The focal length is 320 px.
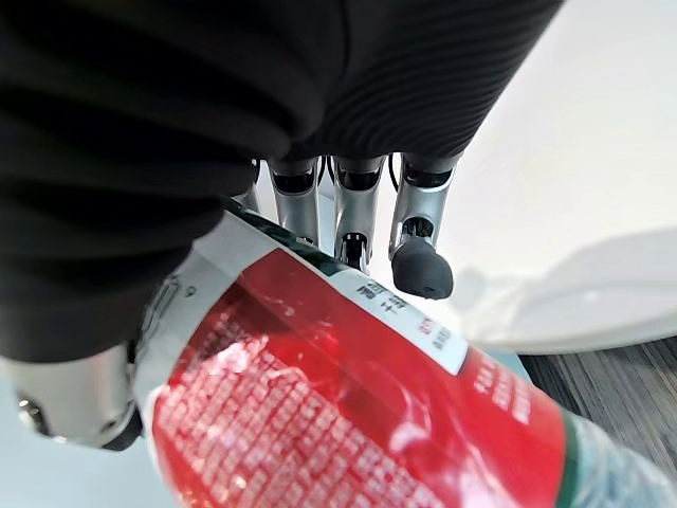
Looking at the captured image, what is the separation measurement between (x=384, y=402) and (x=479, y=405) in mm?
18

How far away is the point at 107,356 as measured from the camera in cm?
6.8

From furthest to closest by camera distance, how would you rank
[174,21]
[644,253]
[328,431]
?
1. [644,253]
2. [328,431]
3. [174,21]

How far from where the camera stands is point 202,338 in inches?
2.93

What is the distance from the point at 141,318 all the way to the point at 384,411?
5.5 centimetres

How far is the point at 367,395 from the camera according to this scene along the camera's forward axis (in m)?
0.062

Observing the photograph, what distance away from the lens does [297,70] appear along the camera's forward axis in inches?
1.71

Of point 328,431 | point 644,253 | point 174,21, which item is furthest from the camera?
point 644,253

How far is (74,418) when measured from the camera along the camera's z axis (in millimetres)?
74

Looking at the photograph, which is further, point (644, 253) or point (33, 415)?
point (644, 253)

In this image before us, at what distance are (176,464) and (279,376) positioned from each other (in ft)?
0.099

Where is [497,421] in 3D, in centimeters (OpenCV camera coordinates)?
(3.2, 2.9, 6.0)

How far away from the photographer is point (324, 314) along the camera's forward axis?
7.5 centimetres

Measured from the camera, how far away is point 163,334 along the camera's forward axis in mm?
77

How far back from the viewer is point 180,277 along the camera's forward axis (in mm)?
81

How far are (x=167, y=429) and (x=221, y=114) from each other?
0.217ft

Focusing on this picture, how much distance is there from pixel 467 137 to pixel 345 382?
0.065m

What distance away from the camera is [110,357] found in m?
0.069

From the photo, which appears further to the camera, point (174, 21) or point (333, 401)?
point (333, 401)

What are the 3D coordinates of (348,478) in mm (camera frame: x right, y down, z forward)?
(4, 39, 59)

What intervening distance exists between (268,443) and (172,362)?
0.095 ft

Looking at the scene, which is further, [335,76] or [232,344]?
[232,344]

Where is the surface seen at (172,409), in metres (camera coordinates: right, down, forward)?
(-0.034, 0.031, 0.071)
